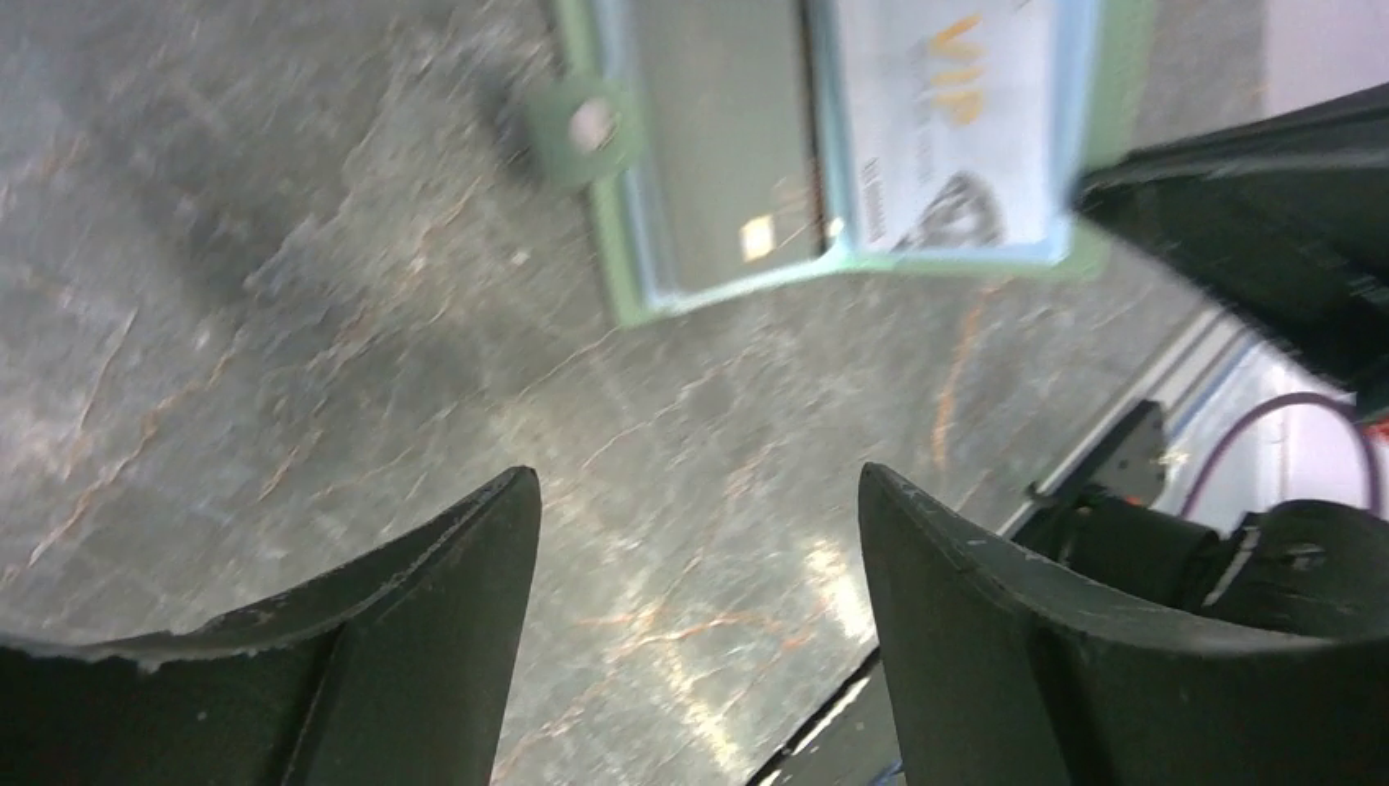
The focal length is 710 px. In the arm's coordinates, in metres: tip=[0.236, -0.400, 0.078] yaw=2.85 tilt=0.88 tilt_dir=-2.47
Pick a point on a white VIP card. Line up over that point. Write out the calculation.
White VIP card: pixel (947, 61)
Spot straight below the gripper: (567, 424)
Error right in the image ≈ 0.087 m
Error up in the image ≈ 0.097 m
Image right, in the arm's axes = (cos(yaw), sin(yaw)) = (cos(2.85), sin(2.85)) = (-0.958, 0.287)
Image up, in the arm's axes = (-sin(yaw), cos(yaw)) = (-0.287, -0.958)
Move = error right × image right + error up × image up = 0.087 × (-0.958, 0.287) + 0.097 × (-0.287, -0.958) = (-0.111, -0.068) m
Goal = tip + move = (0.236, -0.400) + (-0.111, -0.068) = (0.125, -0.468) m
Distance to move = √((-0.111)² + (-0.068)²) = 0.130 m
Lined up before the move (within 0.02 m)? 0.130 ≥ 0.02, so no
